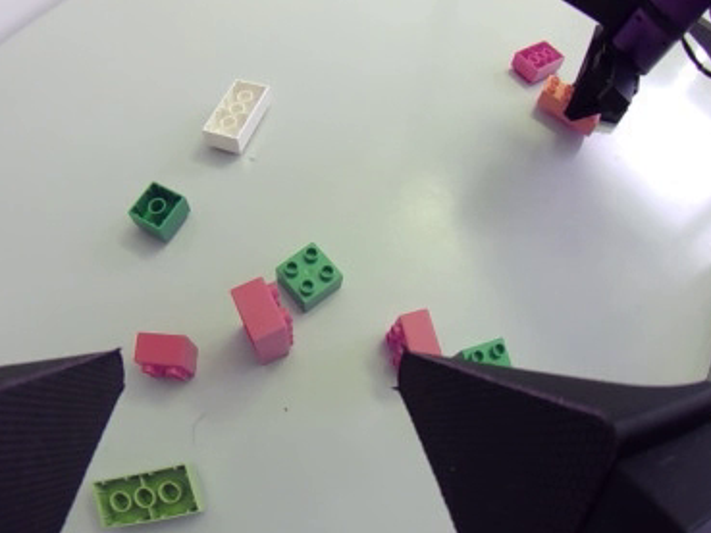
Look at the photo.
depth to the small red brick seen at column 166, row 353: 9.2 in.
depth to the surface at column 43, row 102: 13.5 in.
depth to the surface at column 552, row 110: 15.2 in.
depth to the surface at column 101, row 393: 3.4 in.
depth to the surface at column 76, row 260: 11.0 in.
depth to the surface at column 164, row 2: 16.7 in.
